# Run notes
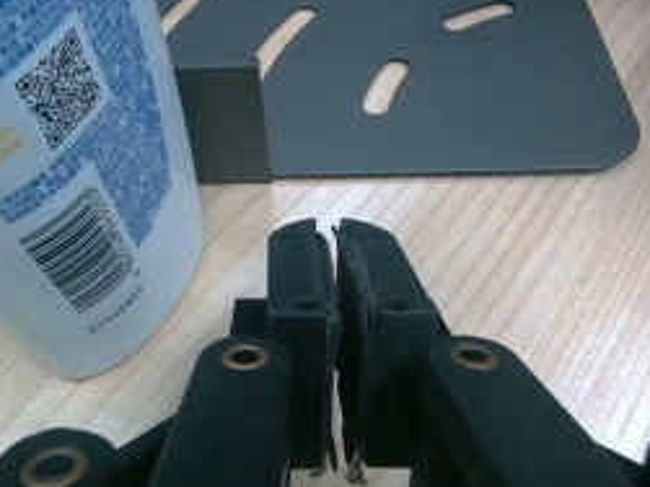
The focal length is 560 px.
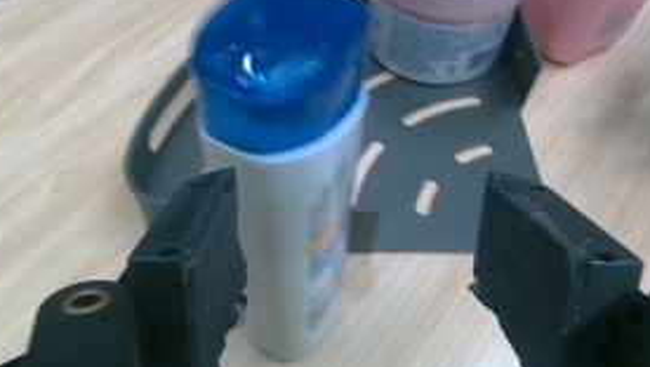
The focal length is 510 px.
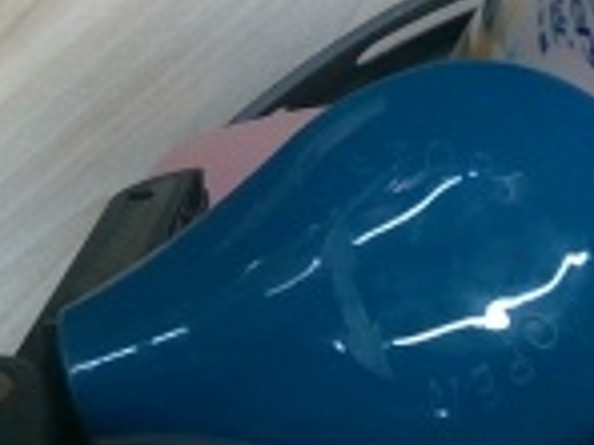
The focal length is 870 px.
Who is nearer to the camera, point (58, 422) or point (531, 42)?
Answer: point (58, 422)
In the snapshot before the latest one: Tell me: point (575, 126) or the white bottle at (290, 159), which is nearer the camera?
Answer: the white bottle at (290, 159)
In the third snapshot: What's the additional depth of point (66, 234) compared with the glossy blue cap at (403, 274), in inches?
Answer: approximately 5.9 inches
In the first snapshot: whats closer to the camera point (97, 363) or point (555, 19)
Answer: point (97, 363)
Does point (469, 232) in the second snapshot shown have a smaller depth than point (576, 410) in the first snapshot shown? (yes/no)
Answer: no
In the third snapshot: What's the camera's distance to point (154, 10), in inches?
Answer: approximately 9.1 inches
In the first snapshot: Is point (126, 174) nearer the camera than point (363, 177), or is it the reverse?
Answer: point (126, 174)
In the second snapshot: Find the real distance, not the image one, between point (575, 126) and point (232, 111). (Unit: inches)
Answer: approximately 11.1 inches
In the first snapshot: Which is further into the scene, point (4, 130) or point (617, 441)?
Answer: point (617, 441)
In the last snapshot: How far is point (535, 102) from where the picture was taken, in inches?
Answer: approximately 3.0 inches
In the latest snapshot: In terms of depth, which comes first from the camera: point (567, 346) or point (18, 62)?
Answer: point (567, 346)
